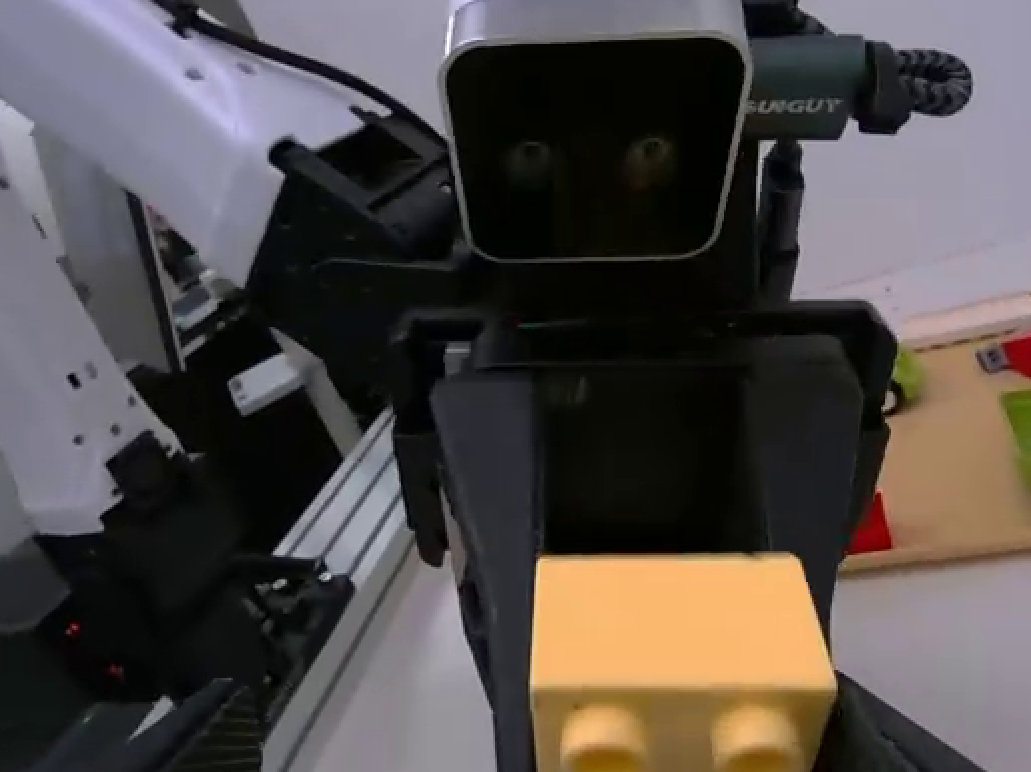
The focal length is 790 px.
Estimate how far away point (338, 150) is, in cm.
24.0
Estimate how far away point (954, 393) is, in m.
0.518
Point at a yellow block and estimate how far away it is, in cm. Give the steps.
Position in the image: (683, 621)
Opposite edges: (533, 707), (830, 707)
Size in the image = 830 − 533 = 297 px
Actual size ≈ 3.2 cm
Distance from the camera = focal length × actual size / size in the image = 790 × 3.2 / 297 = 8.5 cm
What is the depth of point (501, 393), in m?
0.137
